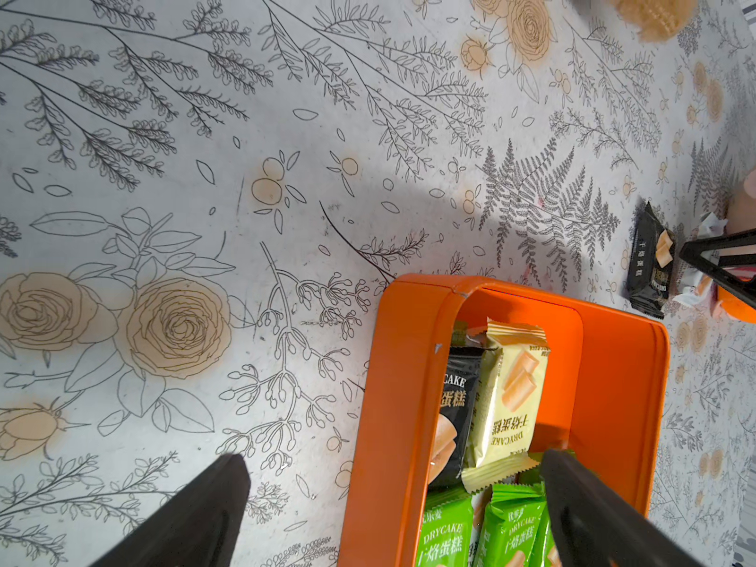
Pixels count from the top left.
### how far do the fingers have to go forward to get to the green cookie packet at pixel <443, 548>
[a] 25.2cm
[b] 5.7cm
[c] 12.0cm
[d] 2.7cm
d

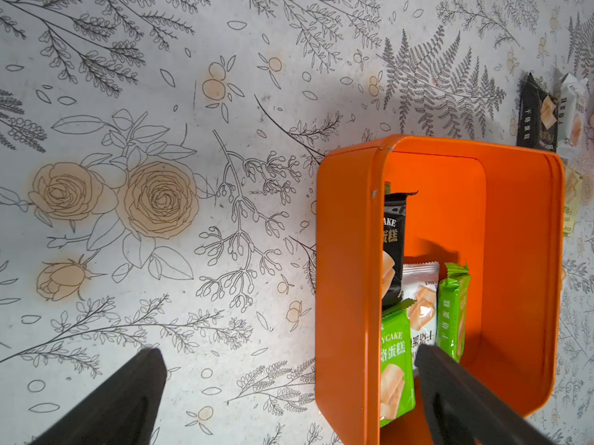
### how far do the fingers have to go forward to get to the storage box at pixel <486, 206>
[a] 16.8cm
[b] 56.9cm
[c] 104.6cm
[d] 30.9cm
a

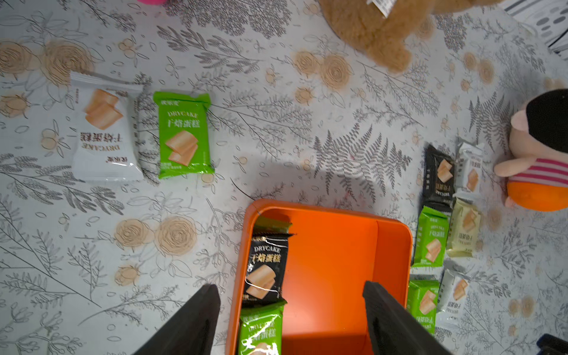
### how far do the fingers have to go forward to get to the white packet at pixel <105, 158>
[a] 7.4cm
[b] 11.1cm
b

